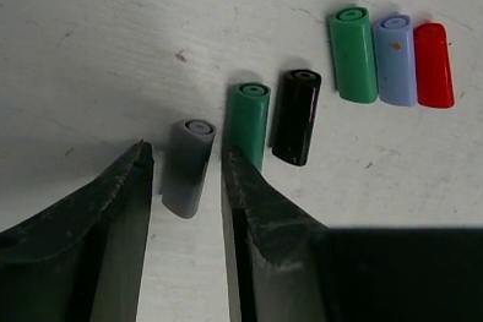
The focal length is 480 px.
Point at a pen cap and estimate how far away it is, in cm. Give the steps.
Location: (392, 34)
Endpoints: (391, 15), (398, 104)
Size in pixels = sqrt((398 - 391)**2 + (104 - 15)**2) = 89 px
True size ~ 3.1 cm
Distance from the camera = focal length * true size / size in pixels = 480 * 3.1 / 89 = 16.7 cm
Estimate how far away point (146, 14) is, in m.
0.131
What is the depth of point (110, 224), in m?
0.087
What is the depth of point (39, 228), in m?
0.082
